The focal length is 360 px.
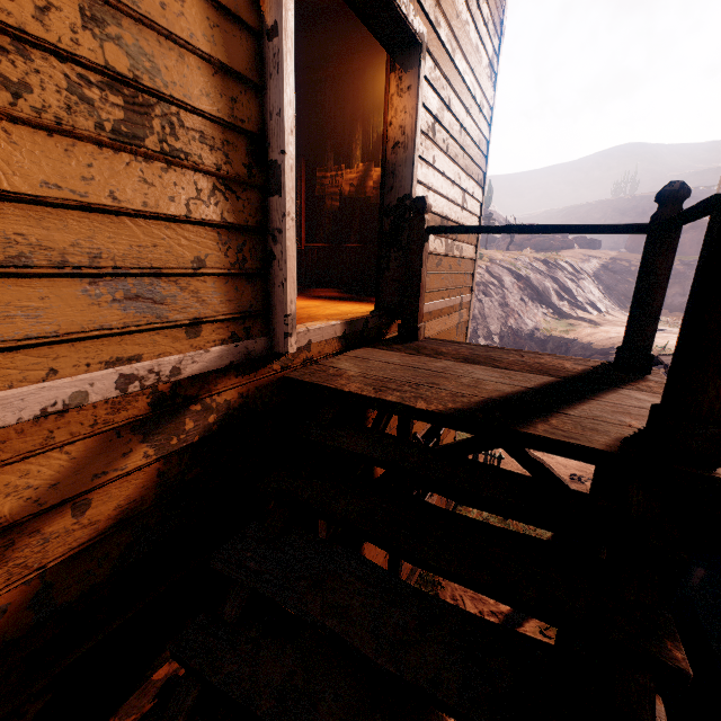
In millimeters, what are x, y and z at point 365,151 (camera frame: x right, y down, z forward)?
(91, -3757, 6480)

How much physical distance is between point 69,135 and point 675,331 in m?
30.1

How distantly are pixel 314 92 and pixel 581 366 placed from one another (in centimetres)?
699

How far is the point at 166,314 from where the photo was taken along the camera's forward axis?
1.49m

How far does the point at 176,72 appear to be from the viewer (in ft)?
4.51

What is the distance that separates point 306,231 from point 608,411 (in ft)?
22.4

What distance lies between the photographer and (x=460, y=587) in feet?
20.9

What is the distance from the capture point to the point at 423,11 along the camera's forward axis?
9.94 ft

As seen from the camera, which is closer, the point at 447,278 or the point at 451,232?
the point at 451,232

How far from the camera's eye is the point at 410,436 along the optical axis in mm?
3500

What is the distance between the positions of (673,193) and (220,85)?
254 cm

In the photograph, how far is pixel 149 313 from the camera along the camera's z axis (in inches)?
56.1

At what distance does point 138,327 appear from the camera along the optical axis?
4.57 feet

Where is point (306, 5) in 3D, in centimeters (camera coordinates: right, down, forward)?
(-74, -494, 501)

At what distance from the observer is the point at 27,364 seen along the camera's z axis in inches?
44.5

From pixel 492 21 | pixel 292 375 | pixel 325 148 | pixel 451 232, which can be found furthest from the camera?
pixel 325 148

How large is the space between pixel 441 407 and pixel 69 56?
5.91 ft

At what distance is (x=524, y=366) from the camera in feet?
8.05

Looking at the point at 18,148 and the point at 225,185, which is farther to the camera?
the point at 225,185

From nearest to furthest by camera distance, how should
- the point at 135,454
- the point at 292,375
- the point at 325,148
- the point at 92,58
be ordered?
the point at 92,58 < the point at 135,454 < the point at 292,375 < the point at 325,148

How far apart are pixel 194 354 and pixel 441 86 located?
145 inches

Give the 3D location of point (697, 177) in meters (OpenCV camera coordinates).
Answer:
(68.67, -37.26, 73.38)

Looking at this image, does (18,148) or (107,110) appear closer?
(18,148)
